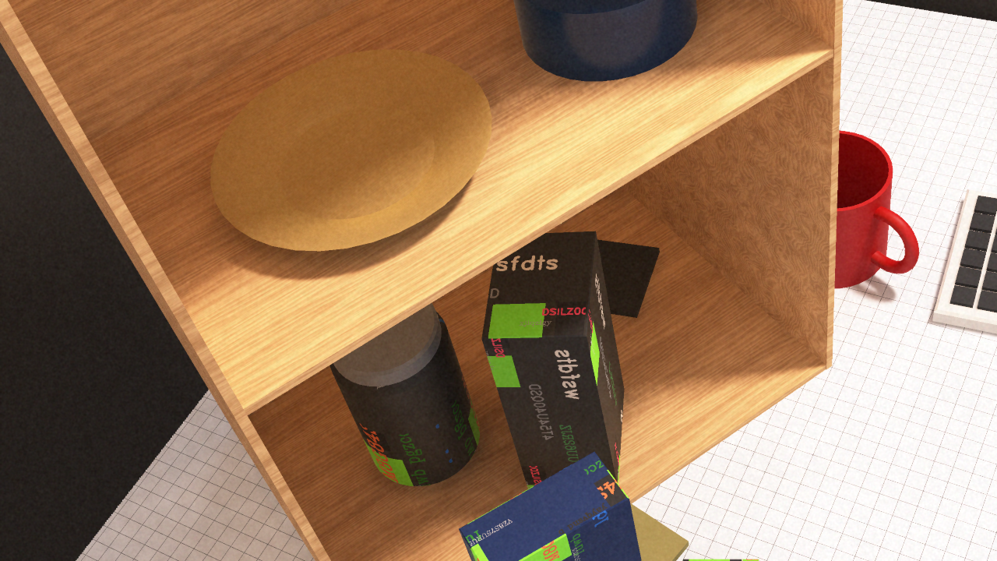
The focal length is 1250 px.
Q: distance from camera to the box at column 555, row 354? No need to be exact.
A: 769 mm
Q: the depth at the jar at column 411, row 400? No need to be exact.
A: 831 mm
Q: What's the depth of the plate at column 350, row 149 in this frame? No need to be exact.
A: 711 mm
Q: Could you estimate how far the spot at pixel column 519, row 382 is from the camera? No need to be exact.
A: 796 mm
